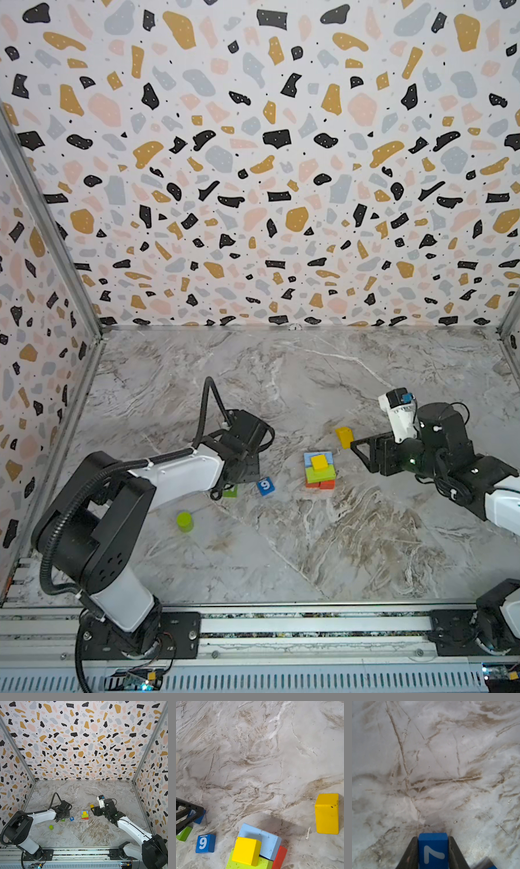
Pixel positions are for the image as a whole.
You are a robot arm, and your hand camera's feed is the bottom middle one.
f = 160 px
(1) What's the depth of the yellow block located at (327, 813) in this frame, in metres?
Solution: 0.217 metres
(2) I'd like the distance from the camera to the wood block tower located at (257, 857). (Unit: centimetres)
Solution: 20.4 centimetres
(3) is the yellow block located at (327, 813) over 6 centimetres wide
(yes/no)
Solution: no
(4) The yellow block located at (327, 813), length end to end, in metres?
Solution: 0.054 metres
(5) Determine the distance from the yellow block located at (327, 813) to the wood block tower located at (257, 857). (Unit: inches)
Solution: 4.2 inches
